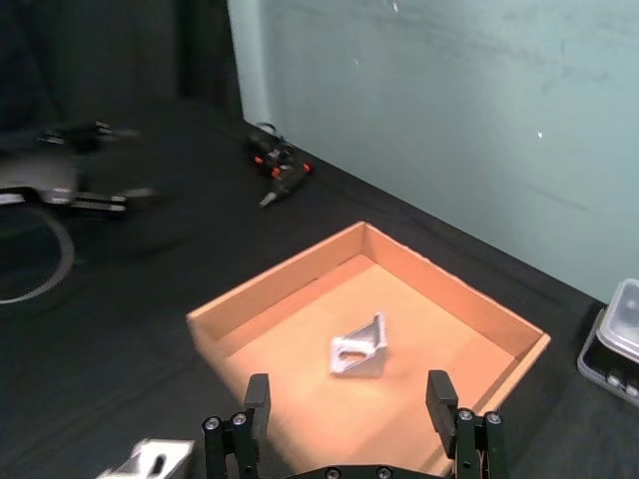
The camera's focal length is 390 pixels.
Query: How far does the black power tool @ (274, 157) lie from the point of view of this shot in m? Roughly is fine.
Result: 0.53 m
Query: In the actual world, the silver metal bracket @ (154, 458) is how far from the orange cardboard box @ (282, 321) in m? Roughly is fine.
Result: 0.14 m
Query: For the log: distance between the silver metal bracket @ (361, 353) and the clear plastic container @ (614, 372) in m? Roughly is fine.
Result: 0.20 m
